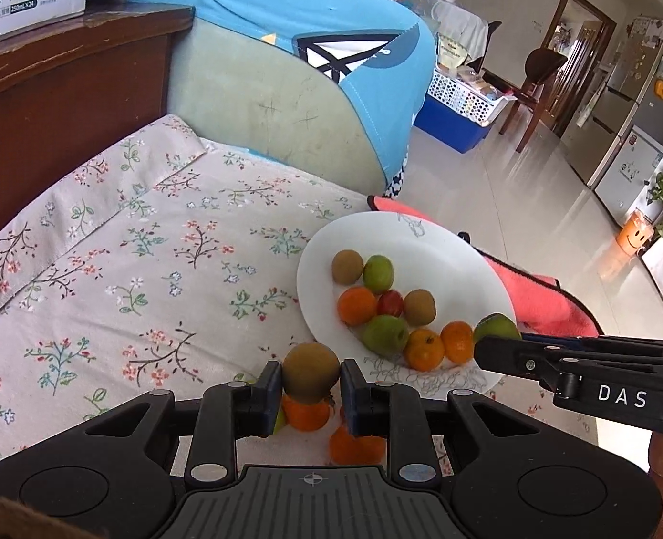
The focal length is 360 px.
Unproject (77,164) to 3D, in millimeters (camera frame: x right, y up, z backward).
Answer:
(-252, 109, -279)

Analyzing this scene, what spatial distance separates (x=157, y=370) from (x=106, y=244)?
13.6cm

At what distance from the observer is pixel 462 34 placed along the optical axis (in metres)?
1.898

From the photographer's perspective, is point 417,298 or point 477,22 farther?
point 477,22

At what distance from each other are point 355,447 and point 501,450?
140 millimetres

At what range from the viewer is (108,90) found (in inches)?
11.05

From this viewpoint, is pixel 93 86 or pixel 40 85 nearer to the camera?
pixel 40 85

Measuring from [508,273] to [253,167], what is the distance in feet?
1.048

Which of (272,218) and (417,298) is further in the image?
(272,218)

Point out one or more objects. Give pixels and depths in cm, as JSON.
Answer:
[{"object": "floral cloth", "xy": [123, 259], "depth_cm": 26.1}, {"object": "brown kiwi", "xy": [310, 370], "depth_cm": 13.8}, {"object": "green fruit", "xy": [498, 326], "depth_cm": 18.5}]

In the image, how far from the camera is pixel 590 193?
2.370 m

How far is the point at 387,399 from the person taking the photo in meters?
0.103

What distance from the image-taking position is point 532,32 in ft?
10.731

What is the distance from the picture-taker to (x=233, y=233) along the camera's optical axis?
323mm

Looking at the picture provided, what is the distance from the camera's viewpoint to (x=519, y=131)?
7.888ft

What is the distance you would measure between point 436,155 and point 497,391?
4.860ft

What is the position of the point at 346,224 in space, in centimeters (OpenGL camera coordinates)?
(1.4, 4.3, -34.6)

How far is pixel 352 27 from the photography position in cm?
32.3
